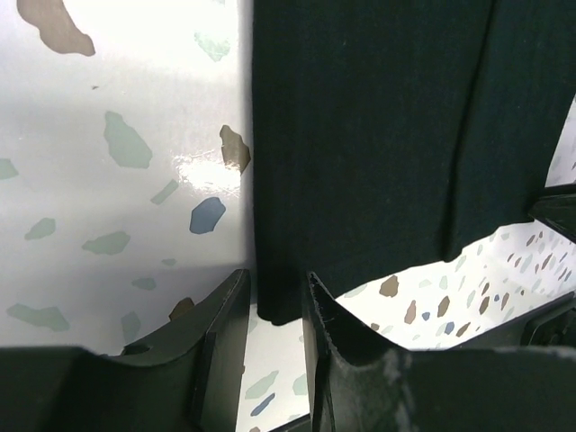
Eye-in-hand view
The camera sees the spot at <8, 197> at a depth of 10 cm.
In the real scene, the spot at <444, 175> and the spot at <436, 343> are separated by 15 cm, point to point.
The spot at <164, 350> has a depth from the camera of 7 cm.
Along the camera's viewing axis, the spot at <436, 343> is 28 cm out.
